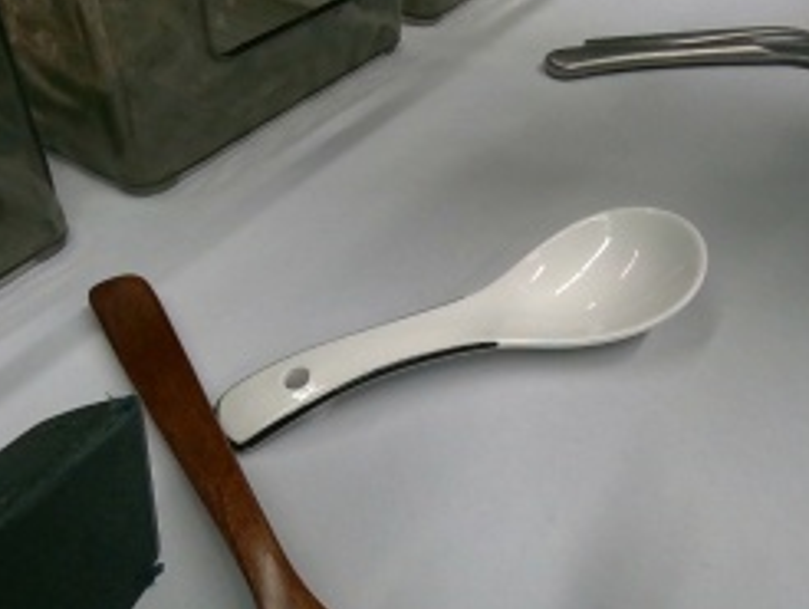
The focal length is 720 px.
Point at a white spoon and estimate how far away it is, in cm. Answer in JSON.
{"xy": [606, 281], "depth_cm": 19.7}
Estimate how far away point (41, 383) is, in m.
0.17
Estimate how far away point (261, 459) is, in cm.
16.2
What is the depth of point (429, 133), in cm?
26.2
